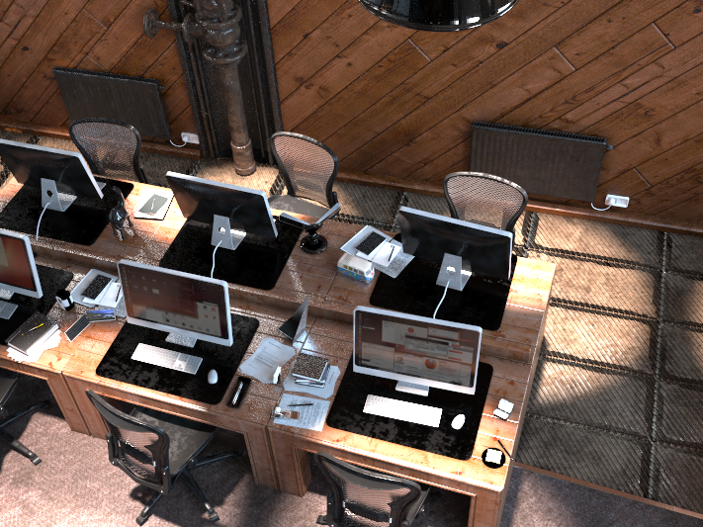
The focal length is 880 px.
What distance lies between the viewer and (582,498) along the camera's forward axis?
5.45 m

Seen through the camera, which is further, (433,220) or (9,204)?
(9,204)

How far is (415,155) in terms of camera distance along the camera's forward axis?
7.25 meters

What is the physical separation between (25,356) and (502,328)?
3.00m

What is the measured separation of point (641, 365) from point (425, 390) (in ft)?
6.09

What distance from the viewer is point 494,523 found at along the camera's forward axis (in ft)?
16.3

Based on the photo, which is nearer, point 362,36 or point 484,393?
point 484,393

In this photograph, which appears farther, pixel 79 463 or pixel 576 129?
pixel 576 129

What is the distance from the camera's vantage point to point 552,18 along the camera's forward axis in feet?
19.8

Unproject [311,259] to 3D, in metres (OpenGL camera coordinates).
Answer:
(-0.27, 0.03, -5.95)

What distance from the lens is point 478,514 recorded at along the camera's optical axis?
498cm

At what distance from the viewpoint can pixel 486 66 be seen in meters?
6.45

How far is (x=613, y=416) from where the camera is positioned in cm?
585

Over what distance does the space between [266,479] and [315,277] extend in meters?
1.34

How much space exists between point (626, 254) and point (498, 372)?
85.7 inches

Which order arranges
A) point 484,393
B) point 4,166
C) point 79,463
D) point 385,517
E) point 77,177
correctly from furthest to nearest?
1. point 4,166
2. point 77,177
3. point 79,463
4. point 484,393
5. point 385,517

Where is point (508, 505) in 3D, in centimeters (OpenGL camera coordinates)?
(97, -149, -544)

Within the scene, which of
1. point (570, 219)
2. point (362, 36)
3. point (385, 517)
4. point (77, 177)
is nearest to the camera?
point (385, 517)

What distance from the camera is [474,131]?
680 cm

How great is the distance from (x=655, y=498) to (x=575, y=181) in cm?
253

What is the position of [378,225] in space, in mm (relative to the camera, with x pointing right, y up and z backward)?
(219, 309, -7220)

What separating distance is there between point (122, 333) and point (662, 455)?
3535mm

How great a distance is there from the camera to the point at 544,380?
609 cm
